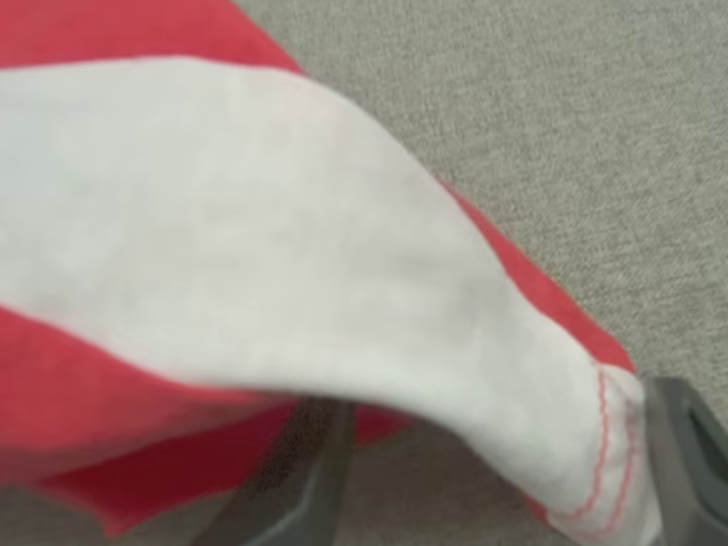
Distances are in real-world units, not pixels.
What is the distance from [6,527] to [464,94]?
130 millimetres

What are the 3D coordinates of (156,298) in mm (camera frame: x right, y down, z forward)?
(-22, 3, 81)

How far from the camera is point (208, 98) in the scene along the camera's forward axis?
0.090 meters

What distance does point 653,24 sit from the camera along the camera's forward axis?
17.8 centimetres

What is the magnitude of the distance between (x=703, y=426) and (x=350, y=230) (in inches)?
1.98

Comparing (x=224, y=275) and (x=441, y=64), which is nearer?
(x=224, y=275)

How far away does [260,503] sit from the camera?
83 mm

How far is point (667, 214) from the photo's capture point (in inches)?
5.45

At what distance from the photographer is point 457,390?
7.9cm

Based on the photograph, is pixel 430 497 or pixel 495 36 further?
pixel 495 36

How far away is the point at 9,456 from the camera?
3.39 inches

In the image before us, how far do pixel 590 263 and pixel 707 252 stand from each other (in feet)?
0.072

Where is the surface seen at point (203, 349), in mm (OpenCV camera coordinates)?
(-16, 8, 77)

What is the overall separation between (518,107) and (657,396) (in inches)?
3.67

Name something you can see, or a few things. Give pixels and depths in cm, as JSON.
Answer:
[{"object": "garment", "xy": [40, 181], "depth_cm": 8.9}]

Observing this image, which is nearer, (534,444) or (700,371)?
(534,444)

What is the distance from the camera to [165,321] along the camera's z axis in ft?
0.261

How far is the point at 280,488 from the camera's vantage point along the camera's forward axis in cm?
8.6
